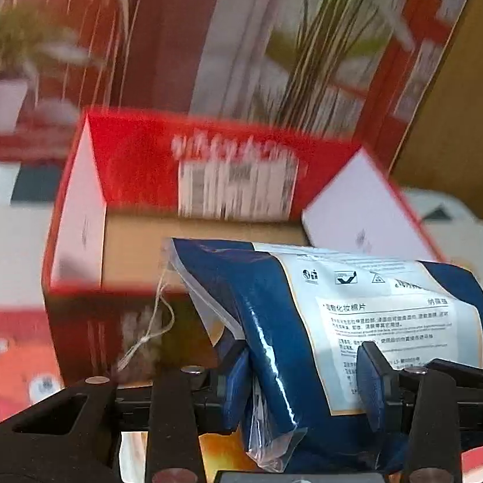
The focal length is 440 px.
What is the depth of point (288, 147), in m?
0.457
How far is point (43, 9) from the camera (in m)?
0.446
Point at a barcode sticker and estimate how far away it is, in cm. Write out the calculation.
Location: (257, 189)
Opposite edges: (178, 187), (293, 187)
Size in pixels = 293 - 178 = 115 px
Physical size ≈ 12.8 cm
Distance = focal length × physical size / size in pixels = 440 × 12.8 / 115 = 49.0 cm
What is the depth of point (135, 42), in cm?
53.4
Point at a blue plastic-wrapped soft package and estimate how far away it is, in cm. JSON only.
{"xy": [302, 307], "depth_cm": 16.0}
